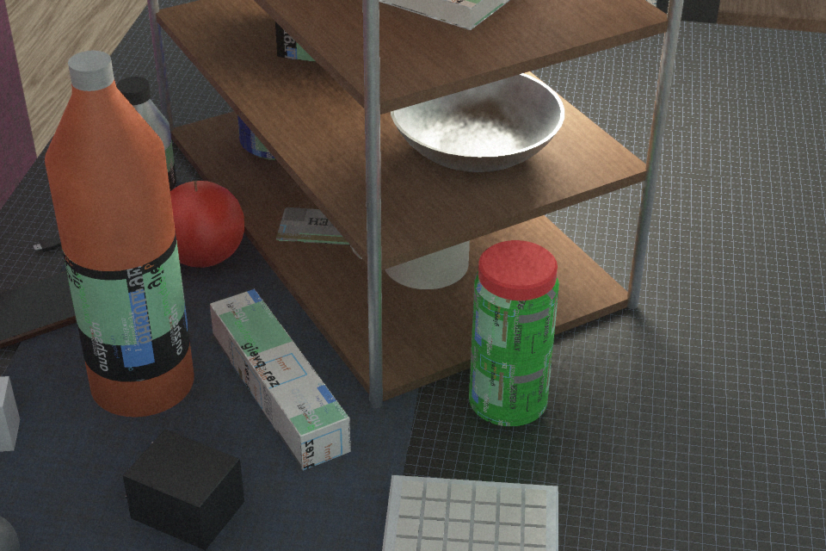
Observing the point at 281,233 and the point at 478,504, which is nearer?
the point at 478,504

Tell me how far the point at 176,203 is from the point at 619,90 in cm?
57.0

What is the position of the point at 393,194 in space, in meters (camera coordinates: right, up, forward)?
(-0.016, 0.067, 1.083)

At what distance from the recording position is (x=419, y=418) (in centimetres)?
109.4

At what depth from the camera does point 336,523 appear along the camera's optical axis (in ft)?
3.289

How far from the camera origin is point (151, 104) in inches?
48.16

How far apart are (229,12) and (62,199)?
1.409 feet

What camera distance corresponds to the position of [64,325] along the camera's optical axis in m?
1.176

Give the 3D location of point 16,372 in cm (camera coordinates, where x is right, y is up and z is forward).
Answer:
(-34.3, -8.4, 113.2)

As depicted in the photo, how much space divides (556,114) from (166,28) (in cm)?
43.2

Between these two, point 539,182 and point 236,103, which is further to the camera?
point 236,103

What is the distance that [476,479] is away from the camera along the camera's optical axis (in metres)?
1.041

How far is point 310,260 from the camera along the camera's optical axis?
124.2cm

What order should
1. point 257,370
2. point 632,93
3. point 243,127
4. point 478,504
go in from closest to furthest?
1. point 478,504
2. point 257,370
3. point 243,127
4. point 632,93

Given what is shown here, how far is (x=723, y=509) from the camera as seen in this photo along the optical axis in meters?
1.019

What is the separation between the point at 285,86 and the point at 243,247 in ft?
0.542

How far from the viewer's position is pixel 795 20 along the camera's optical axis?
296.9 centimetres
